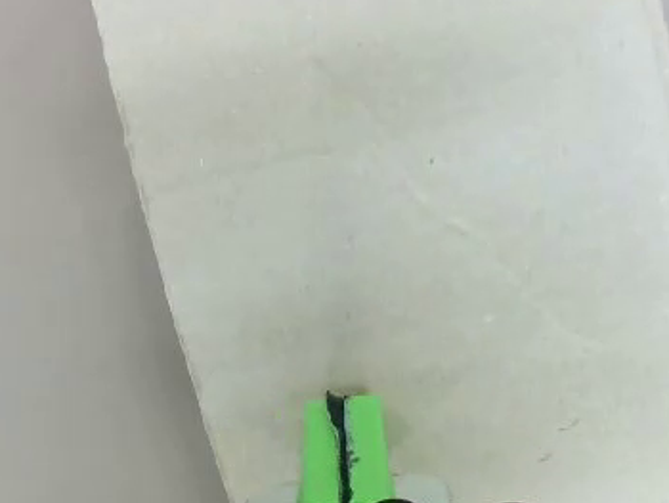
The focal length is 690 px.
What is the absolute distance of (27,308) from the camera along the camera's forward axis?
0.257 m

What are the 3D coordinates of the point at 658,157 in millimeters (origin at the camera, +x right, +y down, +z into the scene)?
(72, -20, 141)

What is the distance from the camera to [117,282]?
25.5 cm

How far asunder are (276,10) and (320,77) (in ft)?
0.057

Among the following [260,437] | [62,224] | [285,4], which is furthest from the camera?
[62,224]

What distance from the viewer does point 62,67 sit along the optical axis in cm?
24.2

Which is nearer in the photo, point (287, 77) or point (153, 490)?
point (287, 77)

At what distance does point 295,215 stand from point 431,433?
0.059 meters

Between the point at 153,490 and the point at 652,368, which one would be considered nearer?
the point at 652,368

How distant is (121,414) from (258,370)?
0.428 ft

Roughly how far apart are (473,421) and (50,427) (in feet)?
0.620

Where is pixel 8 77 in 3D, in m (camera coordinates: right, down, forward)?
(-0.126, -0.068, 0.243)

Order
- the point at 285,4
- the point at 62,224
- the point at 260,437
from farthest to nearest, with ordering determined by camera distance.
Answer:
the point at 62,224, the point at 260,437, the point at 285,4

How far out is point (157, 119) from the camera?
149mm

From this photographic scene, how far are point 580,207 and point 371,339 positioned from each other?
0.054 m

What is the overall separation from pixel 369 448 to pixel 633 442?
0.068m

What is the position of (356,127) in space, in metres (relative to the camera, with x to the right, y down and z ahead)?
(0.005, -0.026, 0.145)

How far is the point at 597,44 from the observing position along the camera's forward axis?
0.454 ft

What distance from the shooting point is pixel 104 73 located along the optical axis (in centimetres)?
24.2

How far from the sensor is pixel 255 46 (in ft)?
0.471

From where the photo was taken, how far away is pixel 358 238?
149 millimetres

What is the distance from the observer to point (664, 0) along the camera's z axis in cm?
23.3
